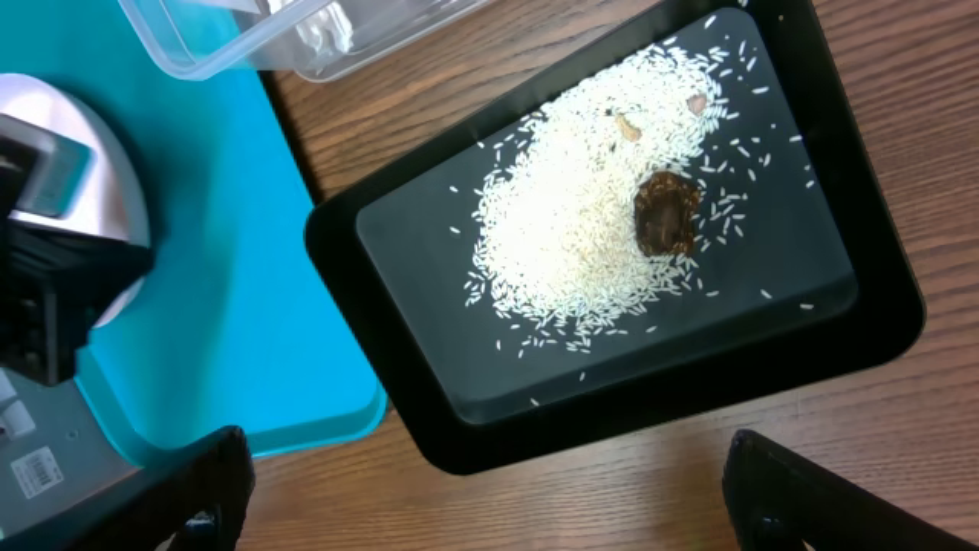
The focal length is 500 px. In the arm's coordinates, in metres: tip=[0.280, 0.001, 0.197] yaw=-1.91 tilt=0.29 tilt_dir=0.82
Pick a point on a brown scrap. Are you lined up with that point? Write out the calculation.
Brown scrap: at (667, 198)
Going straight down, the gripper lands at: (581, 230)
Gap right in the image ≈ 0.042 m
Gap up in the image ≈ 0.023 m
Image right, in the arm's axes = (cos(yaw), sin(yaw)) = (cos(-1.91), sin(-1.91)) = (-0.333, -0.943)
Image up, in the arm's axes = (-sin(yaw), cos(yaw)) = (0.943, -0.333)
Move = gap right × image right + gap up × image up = 0.042 × (-0.333, -0.943) + 0.023 × (0.943, -0.333) = (0.008, -0.047) m
Goal = tip + move = (0.280, 0.001) + (0.008, -0.047) = (0.288, -0.046) m
Distance to move = √(0.008² + (-0.047)²) = 0.048 m
Lined up (within 0.02 m)? 0.048 ≥ 0.02, so no
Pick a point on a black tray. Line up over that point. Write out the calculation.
Black tray: at (739, 346)
Going straight down, the gripper lands at: (581, 230)
Gap right in the image ≈ 0.090 m
Gap up in the image ≈ -0.059 m
Image right, in the arm's axes = (cos(yaw), sin(yaw)) = (cos(-1.91), sin(-1.91)) = (-0.333, -0.943)
Image up, in the arm's axes = (-sin(yaw), cos(yaw)) = (0.943, -0.333)
Move = gap right × image right + gap up × image up = 0.090 × (-0.333, -0.943) + (-0.059) × (0.943, -0.333) = (-0.086, -0.065) m
Goal = tip + move = (0.280, 0.001) + (-0.086, -0.065) = (0.194, -0.064) m
Distance to move = √((-0.086)² + (-0.065)²) = 0.108 m
Lined up to begin with (within 0.02 m)? 0.108 ≥ 0.02, so no
